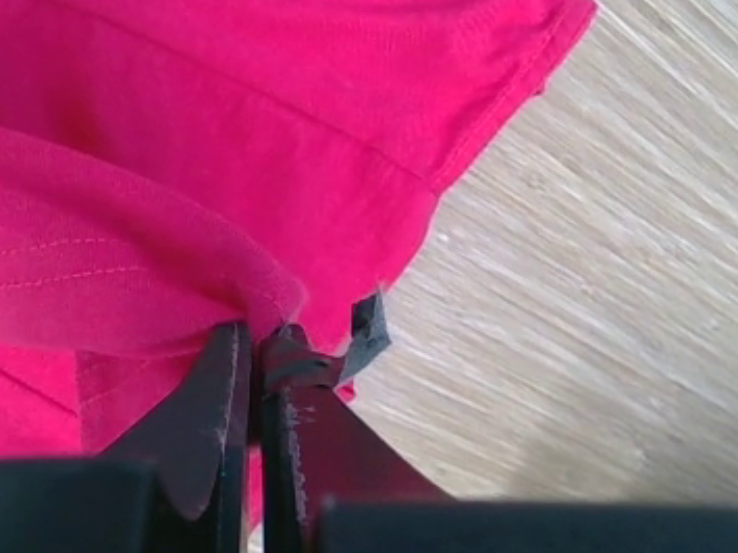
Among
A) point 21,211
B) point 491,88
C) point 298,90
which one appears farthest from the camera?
point 491,88

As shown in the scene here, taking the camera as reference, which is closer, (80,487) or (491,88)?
(80,487)

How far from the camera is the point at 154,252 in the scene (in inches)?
6.29

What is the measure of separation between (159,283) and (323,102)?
0.127 meters

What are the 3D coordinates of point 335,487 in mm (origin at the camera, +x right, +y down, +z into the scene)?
(-3, 20, 77)

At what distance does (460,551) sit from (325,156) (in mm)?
249

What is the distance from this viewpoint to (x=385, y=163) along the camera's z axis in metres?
0.286

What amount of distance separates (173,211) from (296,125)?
0.119 m

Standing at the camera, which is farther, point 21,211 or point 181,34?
point 181,34

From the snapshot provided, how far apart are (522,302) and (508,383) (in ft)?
0.114

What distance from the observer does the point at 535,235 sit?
33.5cm

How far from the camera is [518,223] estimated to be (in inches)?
12.99

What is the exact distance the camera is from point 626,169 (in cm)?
34.9

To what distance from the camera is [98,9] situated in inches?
9.13

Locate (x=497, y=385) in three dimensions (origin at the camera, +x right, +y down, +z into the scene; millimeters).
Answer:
(52, 44, 345)

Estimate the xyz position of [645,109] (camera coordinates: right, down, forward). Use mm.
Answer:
(113, -69, 346)

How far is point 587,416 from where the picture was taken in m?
0.372

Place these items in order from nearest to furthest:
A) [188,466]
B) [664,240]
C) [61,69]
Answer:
[188,466] → [61,69] → [664,240]

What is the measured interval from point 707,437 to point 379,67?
255mm

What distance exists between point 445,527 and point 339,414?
6.6 cm

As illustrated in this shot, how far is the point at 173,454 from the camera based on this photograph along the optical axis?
0.083 meters

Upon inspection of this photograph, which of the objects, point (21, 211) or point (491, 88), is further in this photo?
point (491, 88)

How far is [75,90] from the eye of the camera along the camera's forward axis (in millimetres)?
234
